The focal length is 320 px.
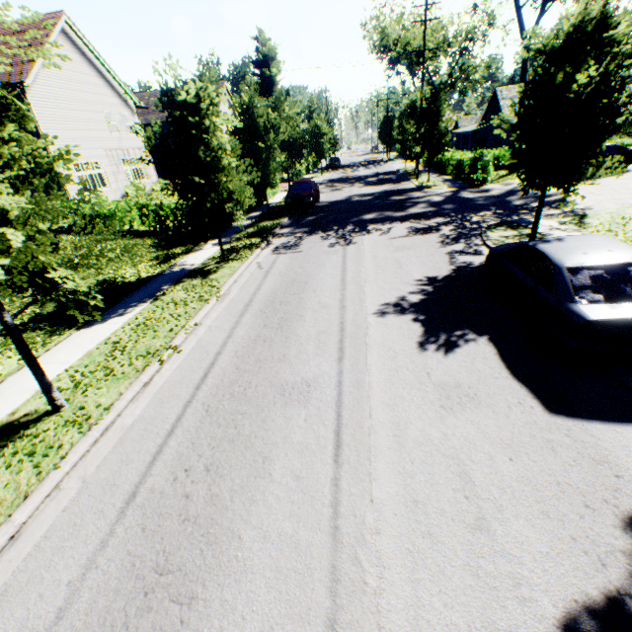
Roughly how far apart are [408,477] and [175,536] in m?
2.89

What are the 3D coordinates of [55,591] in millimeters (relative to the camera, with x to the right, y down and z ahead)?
(-2750, 2907, 3340)

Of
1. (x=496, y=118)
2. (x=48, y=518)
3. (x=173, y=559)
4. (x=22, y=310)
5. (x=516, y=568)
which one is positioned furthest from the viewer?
(x=496, y=118)

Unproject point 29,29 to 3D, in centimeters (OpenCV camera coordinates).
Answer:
(-1817, -1817, 2002)

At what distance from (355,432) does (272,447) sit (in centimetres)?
127

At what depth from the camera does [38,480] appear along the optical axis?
444 cm

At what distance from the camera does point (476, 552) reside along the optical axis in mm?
3258

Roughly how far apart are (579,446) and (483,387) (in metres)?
1.41

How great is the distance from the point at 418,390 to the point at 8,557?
5.80 meters

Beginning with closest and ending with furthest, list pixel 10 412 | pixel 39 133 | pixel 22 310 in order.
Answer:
pixel 22 310 < pixel 10 412 < pixel 39 133

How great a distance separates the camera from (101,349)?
294 inches

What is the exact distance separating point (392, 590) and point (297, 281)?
8187mm

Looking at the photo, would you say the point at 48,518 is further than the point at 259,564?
Yes

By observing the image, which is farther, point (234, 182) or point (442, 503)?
point (234, 182)

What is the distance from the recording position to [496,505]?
364 cm

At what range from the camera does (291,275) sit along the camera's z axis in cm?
1082

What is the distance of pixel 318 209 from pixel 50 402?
18.2m

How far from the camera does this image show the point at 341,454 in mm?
4430

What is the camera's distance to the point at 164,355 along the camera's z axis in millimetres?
6938

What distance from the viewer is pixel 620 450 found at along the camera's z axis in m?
4.08

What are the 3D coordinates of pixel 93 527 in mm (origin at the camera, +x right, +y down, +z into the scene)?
(-2740, 2607, 3889)

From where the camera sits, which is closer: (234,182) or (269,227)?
(234,182)

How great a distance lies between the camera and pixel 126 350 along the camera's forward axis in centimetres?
732
